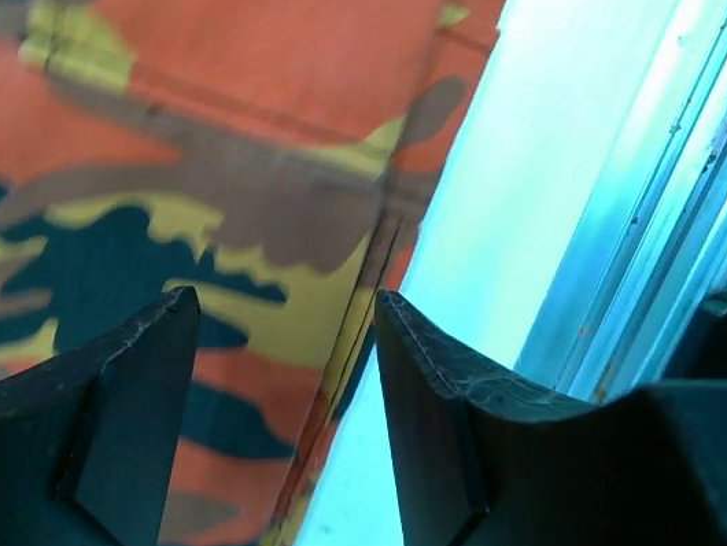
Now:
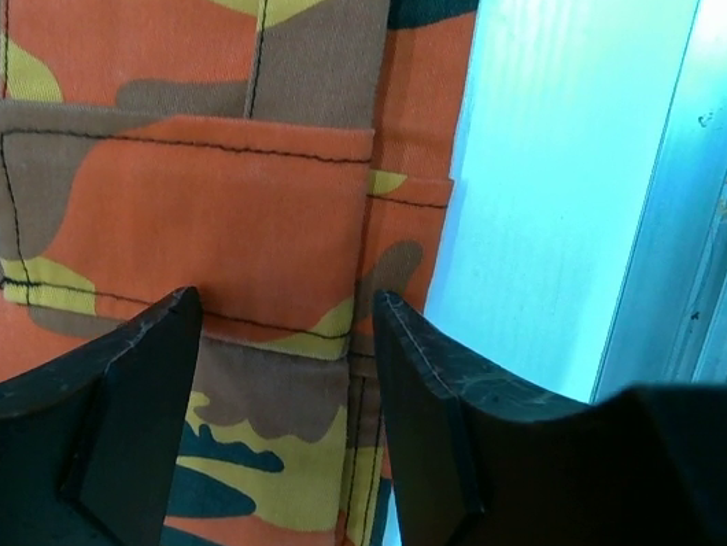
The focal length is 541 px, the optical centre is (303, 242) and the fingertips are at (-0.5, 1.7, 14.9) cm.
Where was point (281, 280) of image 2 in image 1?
[344, 80]
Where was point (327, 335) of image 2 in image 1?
[371, 152]
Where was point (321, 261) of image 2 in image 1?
[388, 67]
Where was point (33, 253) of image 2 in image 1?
[78, 0]
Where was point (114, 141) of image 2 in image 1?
out of view
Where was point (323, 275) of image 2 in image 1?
[386, 82]
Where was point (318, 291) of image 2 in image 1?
[378, 99]
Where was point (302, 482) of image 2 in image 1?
[302, 318]
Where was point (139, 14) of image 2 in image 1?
out of view
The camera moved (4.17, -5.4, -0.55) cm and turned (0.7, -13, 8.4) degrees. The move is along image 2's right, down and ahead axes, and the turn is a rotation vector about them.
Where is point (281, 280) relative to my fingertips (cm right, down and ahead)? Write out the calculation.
Match in image 1: (344, 80)
Lens distortion: small
With the camera's turn undone = (344, 80) rotated by (-0.7, 13, -8.4) degrees = (446, 67)
Disparity in y = 67 - 280 = -213 px
Pixels from centre = 67 - 242 = -175 px
Depth = (focal length * move down - pixels from centre * move ahead) / disparity = (541 * (-5.4) - (-175) * (-0.55)) / (-213) = (-2921.4 - 96.25) / (-213) = -3017.65 / (-213) = 14.2 cm
Right of the camera = (x - centre x) * depth / focal length = (281 - 303) * 14.2 / 541 = -0.6 cm
Down from the camera = (y - centre y) * depth / focal length = (280 - 242) * 14.2 / 541 = 1.0 cm
From the fingertips = (right, down, depth) - fingertips = (-0.6, 1.0, 14.2) - (-0.5, 1.7, 14.9) = (-0.1, -0.7, -0.7) cm
Between the fingers? maybe
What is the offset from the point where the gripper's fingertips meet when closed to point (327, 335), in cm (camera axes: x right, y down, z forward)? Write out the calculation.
Match in image 1: (371, 152)
Lens distortion: small
With the camera's turn undone = (371, 152) rotated by (-0.7, 13, -8.4) degrees = (486, 135)
Disparity in y = 135 - 335 = -200 px
Pixels from centre = 135 - 242 = -107 px
Depth = (focal length * move down - pixels from centre * move ahead) / disparity = (541 * (-5.4) - (-107) * (-0.55)) / (-200) = (-2921.4 - 58.85) / (-200) = -2980.25 / (-200) = 14.9 cm
Right of the camera = (x - centre x) * depth / focal length = (327 - 303) * 14.9 / 541 = 0.7 cm
Down from the camera = (y - centre y) * depth / focal length = (335 - 242) * 14.9 / 541 = 2.6 cm
From the fingertips = (right, down, depth) - fingertips = (0.7, 2.6, 14.9) - (-0.5, 1.7, 14.9) = (1.2, 0.9, 0.0) cm
Between the fingers? yes
